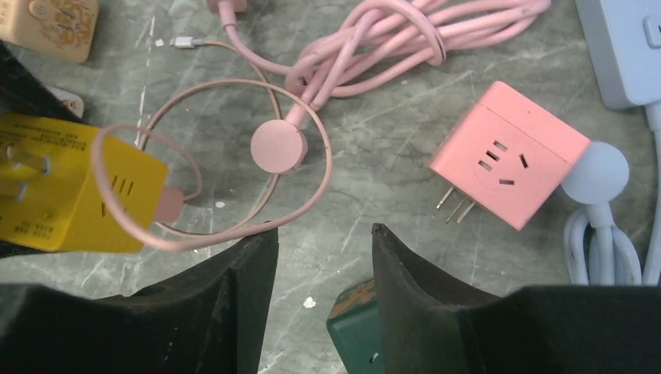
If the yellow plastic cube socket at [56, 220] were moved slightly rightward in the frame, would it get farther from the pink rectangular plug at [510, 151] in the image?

No.

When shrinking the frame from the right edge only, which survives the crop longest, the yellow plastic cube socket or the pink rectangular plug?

The yellow plastic cube socket.

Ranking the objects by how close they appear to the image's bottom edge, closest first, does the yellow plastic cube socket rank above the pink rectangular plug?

Yes.

